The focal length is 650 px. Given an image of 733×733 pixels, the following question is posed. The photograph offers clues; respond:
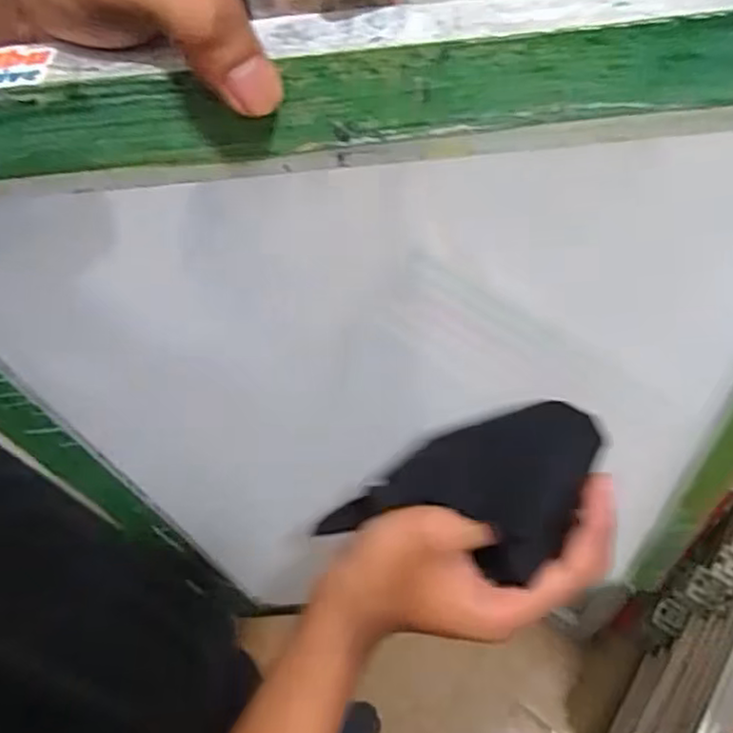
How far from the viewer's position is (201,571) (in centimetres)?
58.5

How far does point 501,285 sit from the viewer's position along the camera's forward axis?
3.581 ft

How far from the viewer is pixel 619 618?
1.311 m

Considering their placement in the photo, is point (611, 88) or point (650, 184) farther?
point (650, 184)

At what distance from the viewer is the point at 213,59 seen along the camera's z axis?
18.1cm

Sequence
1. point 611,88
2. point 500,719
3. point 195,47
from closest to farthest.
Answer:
point 195,47, point 611,88, point 500,719

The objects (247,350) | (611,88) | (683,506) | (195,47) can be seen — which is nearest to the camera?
(195,47)

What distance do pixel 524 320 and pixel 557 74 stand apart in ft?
3.088

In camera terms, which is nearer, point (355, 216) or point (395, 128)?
point (395, 128)

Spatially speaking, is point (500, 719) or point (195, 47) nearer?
point (195, 47)

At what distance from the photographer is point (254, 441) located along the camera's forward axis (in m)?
1.133

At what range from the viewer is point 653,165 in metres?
0.842

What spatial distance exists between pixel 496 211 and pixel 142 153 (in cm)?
85.0

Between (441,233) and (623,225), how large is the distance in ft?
0.932

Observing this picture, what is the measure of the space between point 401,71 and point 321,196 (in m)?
0.766

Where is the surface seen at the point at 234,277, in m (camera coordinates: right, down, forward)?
(-0.198, -0.144, 1.004)

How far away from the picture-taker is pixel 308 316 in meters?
1.095

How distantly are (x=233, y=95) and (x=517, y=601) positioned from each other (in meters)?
0.247

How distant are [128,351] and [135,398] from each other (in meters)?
0.082

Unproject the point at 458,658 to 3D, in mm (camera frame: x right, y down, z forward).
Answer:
(192, 573, 1342)

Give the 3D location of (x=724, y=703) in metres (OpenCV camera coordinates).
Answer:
(0.427, 0.393, 0.772)

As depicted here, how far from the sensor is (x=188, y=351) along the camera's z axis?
41.90 inches

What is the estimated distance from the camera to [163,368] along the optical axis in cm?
105.9
